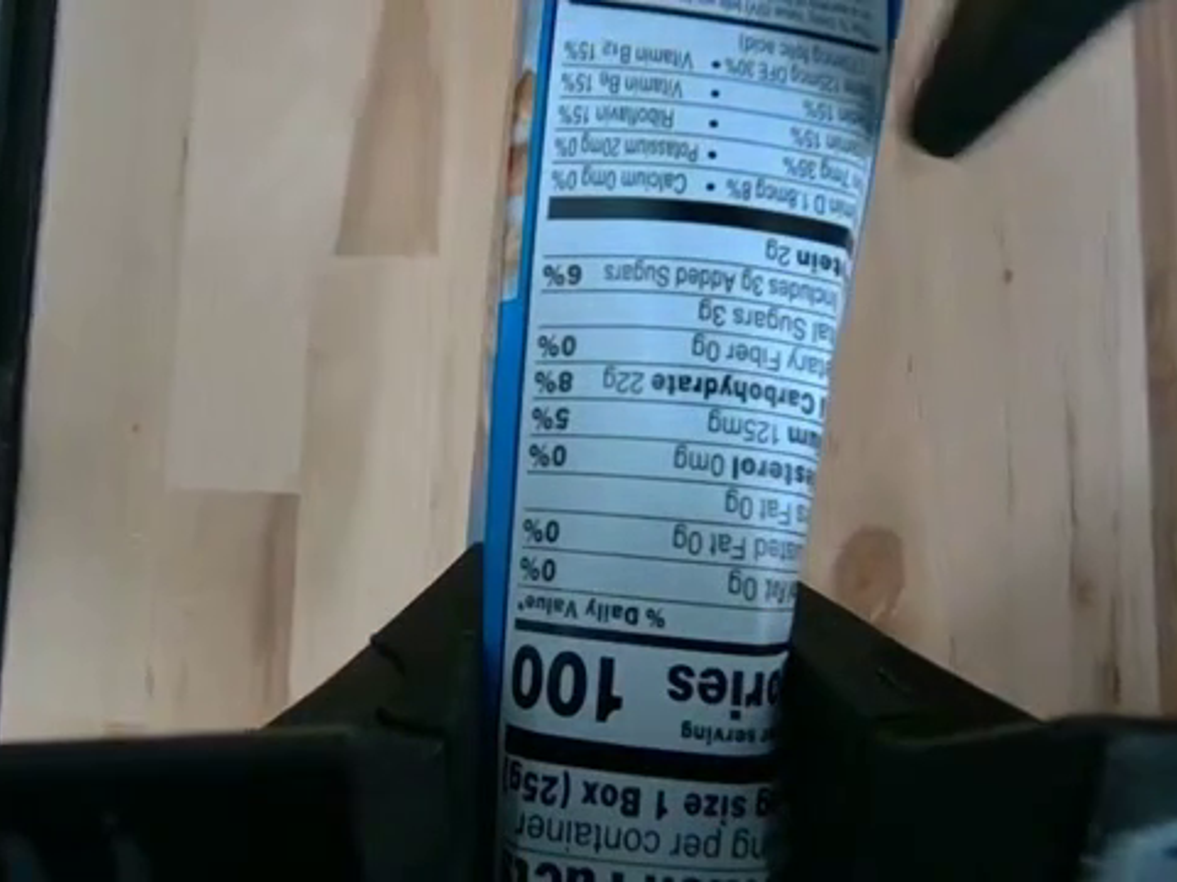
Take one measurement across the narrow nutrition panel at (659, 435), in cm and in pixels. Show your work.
Real size ≈ 3.1 cm
Endpoints: (493, 418), (819, 453)
Size in the image = √((819 − 493)² + (453 − 418)²) = 328 px
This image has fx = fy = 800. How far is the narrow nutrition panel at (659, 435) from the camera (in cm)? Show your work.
Distance = focal length × real size ÷ size in the image = 800 × 3.1 ÷ 328 = 7.6 cm
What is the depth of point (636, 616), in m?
0.069
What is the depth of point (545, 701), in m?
0.070
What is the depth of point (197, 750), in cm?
3.5
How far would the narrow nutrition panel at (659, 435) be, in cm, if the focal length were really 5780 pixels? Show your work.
Distance = focal length × real size ÷ size in the image = 5780 × 3.1 ÷ 328 = 54.6 cm
